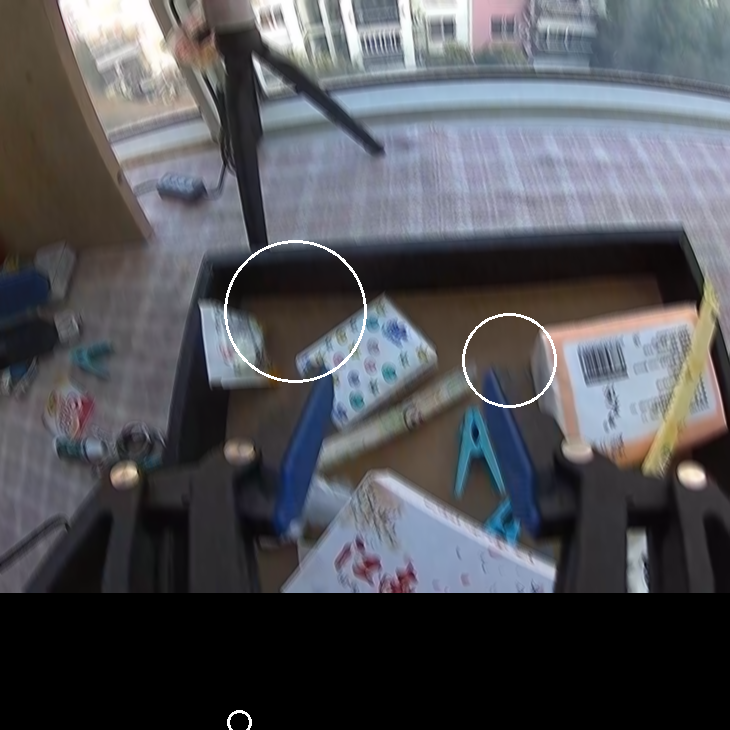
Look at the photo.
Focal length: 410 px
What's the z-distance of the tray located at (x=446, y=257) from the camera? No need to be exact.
about 254 millimeters
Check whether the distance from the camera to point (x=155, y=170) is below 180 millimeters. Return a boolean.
false
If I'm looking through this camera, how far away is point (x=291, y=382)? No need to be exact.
about 273 millimeters
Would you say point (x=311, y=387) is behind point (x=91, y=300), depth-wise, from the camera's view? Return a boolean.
false
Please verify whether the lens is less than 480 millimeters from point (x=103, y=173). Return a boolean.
true
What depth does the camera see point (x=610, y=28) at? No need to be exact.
about 292 millimeters
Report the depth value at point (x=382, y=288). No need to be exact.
about 286 millimeters
